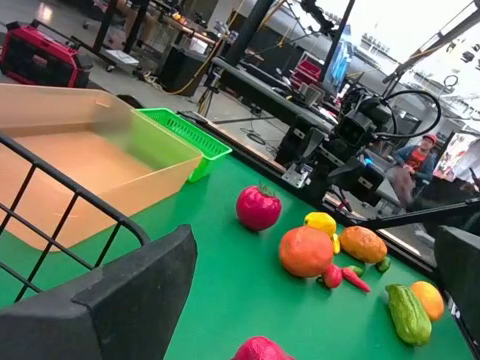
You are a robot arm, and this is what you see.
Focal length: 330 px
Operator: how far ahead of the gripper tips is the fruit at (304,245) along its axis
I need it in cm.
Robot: 28.7cm
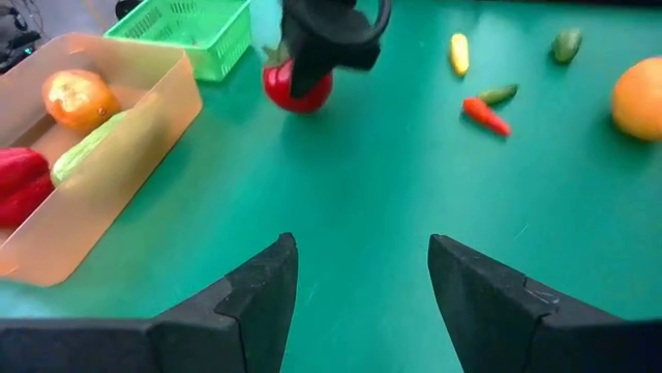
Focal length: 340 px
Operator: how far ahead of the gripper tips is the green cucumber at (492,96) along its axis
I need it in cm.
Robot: 25.2cm
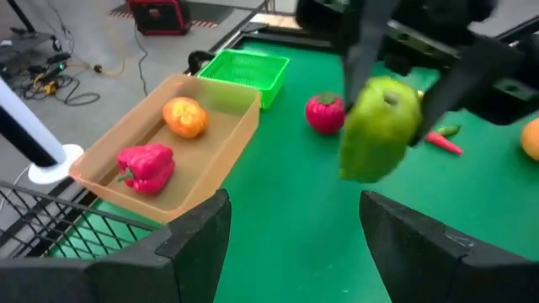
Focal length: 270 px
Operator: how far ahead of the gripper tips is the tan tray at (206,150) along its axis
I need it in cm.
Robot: 34.1cm
